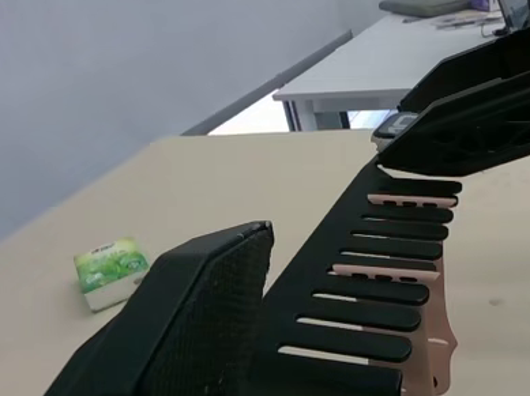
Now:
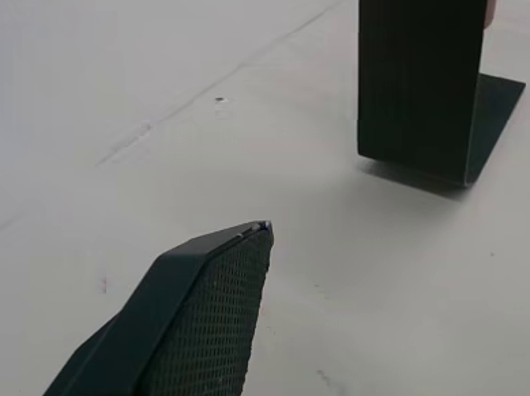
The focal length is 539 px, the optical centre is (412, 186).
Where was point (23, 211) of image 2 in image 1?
out of view
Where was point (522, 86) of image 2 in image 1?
out of view
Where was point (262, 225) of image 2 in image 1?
on the gripper
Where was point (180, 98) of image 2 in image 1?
out of view
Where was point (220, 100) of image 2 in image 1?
out of view
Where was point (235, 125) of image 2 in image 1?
out of view
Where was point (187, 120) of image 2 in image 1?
out of view
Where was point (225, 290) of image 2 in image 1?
on the gripper
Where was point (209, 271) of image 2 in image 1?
on the gripper
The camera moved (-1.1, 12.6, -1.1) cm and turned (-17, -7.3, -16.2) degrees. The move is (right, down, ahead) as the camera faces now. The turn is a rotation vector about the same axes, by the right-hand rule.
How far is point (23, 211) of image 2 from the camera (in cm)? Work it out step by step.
Match in image 1: out of view, so can't triangulate
Depth by eye ≈ 24.0 cm
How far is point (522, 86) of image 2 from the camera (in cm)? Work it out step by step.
Match in image 1: out of view, so can't triangulate
Depth by eye ≈ 31.7 cm
